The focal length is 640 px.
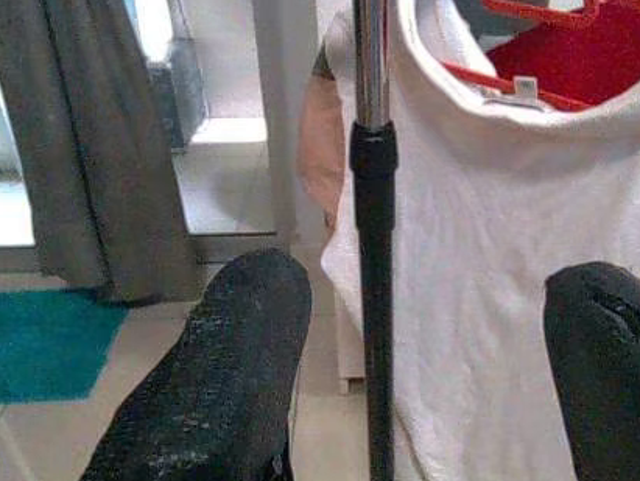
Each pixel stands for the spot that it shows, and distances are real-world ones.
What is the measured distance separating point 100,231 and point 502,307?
99.4cm

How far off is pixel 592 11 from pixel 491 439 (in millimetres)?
343

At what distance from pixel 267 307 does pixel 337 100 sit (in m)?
0.428

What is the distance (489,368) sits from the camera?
48.2 centimetres

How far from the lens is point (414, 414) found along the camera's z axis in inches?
22.27

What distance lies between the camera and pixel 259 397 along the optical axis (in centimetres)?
7.0

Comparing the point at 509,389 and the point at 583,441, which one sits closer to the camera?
the point at 583,441

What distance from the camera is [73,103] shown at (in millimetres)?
1136

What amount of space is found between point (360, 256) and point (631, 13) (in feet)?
0.770

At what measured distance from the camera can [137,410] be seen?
69 mm

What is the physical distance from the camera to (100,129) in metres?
1.147

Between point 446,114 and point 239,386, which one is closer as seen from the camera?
point 239,386

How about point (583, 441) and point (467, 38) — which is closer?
point (583, 441)

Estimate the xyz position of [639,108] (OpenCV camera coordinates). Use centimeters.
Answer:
(15.6, -6.5, 29.8)

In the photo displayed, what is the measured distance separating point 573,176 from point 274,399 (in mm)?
322

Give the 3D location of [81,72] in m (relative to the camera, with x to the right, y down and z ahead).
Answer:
(-0.395, -0.280, 1.098)

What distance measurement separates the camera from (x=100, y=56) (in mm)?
1098

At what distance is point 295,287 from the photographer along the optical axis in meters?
0.094

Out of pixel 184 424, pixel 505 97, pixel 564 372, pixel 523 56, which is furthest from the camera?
pixel 523 56

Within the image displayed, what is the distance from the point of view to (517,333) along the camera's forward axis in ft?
1.458

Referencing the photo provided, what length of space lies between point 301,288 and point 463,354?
0.427 m

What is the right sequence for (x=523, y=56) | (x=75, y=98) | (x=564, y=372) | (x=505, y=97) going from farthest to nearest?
(x=75, y=98) → (x=523, y=56) → (x=505, y=97) → (x=564, y=372)

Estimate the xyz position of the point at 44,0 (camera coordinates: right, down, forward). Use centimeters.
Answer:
(-43.9, -38.4, 105.8)
